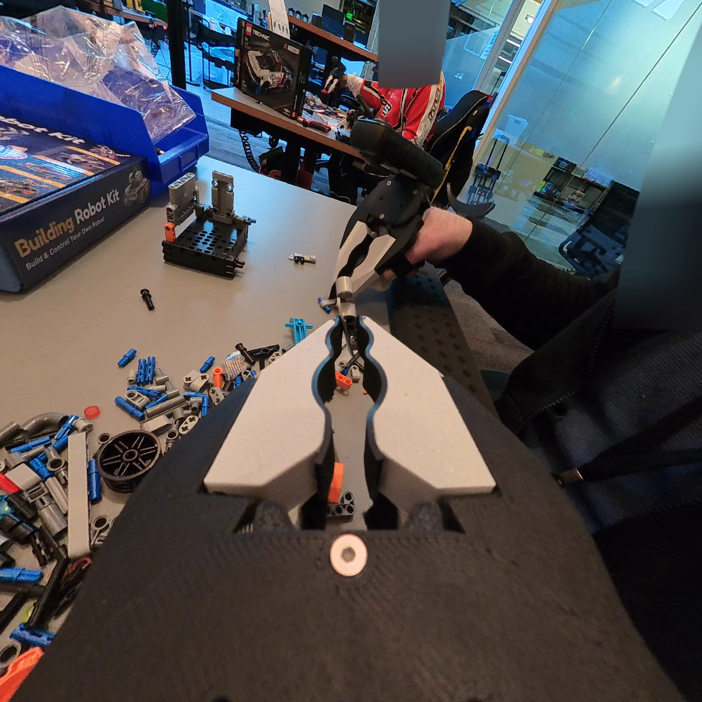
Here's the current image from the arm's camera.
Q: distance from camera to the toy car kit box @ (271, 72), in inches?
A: 54.2 inches
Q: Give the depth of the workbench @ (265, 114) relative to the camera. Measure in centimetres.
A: 132.8 centimetres
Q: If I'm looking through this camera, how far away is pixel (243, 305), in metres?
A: 0.317 metres
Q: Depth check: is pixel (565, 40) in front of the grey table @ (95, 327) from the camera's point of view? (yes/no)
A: no
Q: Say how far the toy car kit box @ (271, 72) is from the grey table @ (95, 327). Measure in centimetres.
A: 171.9 centimetres
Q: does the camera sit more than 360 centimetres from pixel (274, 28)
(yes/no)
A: no
